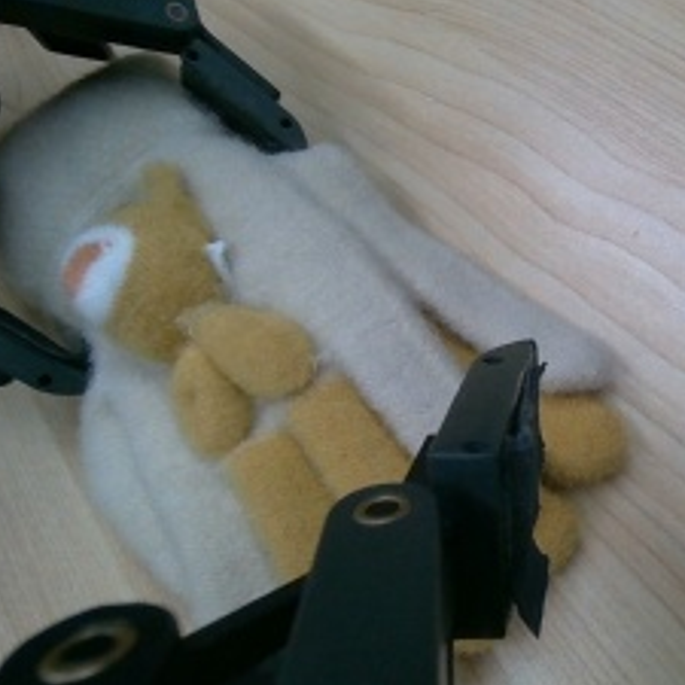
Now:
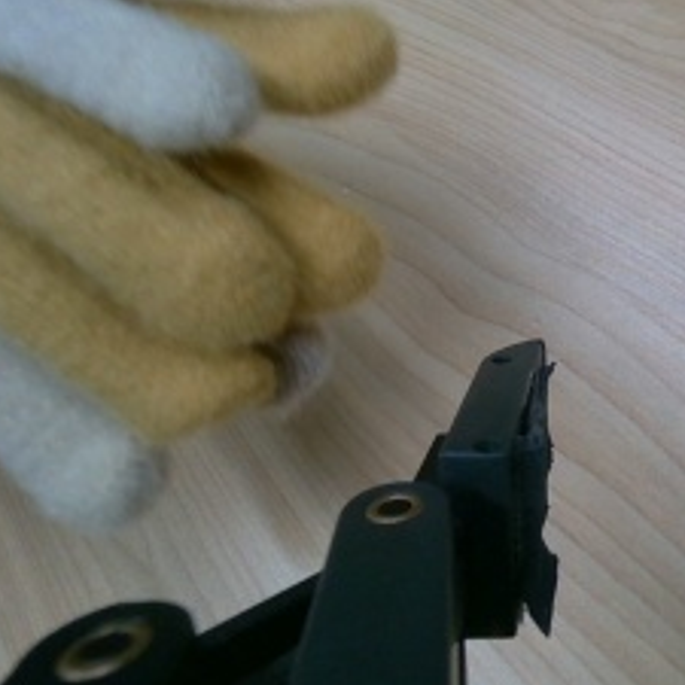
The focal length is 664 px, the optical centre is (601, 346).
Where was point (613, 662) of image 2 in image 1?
out of view
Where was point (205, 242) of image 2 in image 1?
moved
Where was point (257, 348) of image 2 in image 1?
moved
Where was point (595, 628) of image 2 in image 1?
out of view
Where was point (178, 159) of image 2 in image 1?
moved
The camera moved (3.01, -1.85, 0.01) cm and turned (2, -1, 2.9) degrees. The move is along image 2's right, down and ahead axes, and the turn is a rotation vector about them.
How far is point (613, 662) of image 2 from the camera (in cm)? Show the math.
Match in image 1: out of view, so can't triangulate
Depth ≈ 14.4 cm
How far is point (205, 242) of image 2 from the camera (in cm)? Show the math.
Match in image 1: it moved, so can't triangulate
Depth ≈ 10.1 cm
